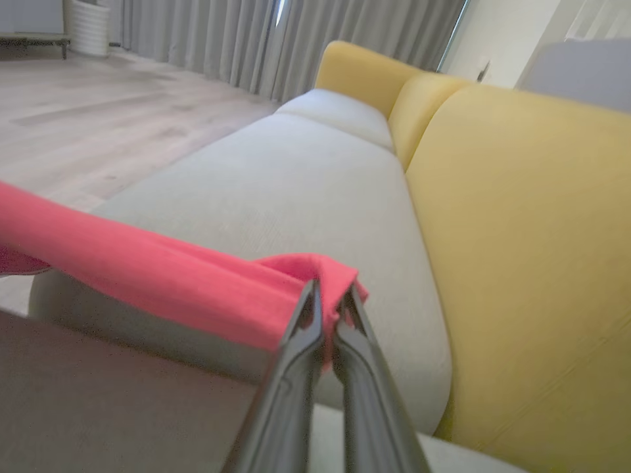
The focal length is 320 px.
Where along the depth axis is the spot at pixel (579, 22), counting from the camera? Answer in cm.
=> 114.3 centimetres
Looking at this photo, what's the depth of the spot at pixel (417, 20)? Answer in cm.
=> 282.9 centimetres
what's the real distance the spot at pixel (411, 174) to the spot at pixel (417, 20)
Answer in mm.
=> 2373 millimetres
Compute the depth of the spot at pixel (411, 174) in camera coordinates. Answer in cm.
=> 116.6 centimetres
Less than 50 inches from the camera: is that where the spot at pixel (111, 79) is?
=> no
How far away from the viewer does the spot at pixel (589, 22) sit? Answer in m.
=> 1.129 metres
